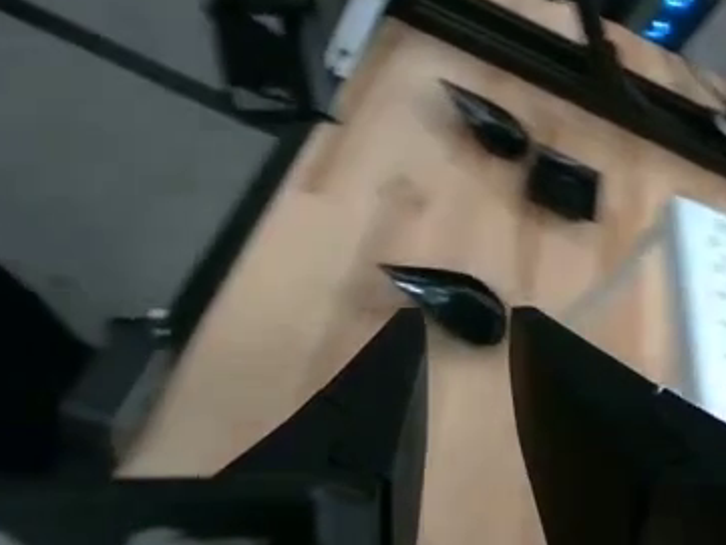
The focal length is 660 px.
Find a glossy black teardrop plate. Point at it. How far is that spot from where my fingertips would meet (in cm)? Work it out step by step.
Where the fingertips would meet: pixel (486, 343), depth: about 10.9 cm
Glossy black teardrop plate: pixel (497, 131), depth: about 52.8 cm
Forward = object depth - fingertip depth = 52.8 - 10.9 = 41.9 cm
Right of the fingertips: about 4.9 cm
Down from the fingertips: about -9.8 cm
Distance = sqrt(forward^2 + right^2 + down^2) = sqrt(41.9^2 + 4.9^2 + (-9.8)^2) = 43.3 cm
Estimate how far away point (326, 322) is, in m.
0.383
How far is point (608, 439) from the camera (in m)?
0.072
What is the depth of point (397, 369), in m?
0.083
